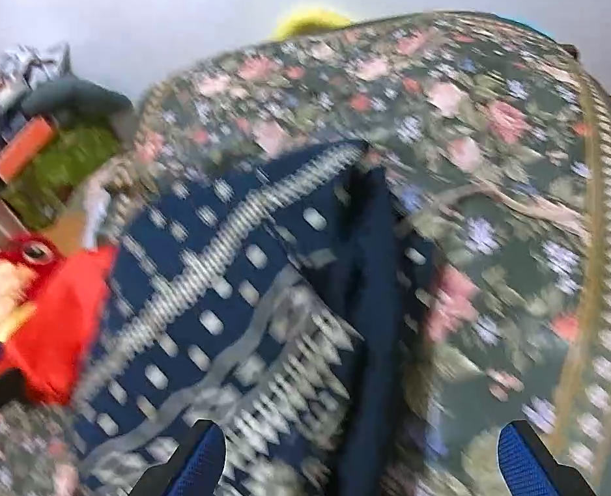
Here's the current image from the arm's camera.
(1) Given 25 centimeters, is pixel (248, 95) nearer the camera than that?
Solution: no
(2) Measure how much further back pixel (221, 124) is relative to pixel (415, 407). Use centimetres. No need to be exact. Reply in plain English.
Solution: Along the depth axis, pixel (221, 124) lies beyond pixel (415, 407) by 36 centimeters.
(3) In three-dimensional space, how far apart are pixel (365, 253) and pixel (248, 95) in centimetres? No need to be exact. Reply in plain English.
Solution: Between pixel (365, 253) and pixel (248, 95), the distance is 45 centimeters.
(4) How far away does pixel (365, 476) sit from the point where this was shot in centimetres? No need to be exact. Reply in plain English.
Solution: From the lens, pixel (365, 476) is about 17 centimeters away.
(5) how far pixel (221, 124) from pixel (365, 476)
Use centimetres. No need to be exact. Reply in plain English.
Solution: The actual distance between pixel (221, 124) and pixel (365, 476) is close to 52 centimeters.
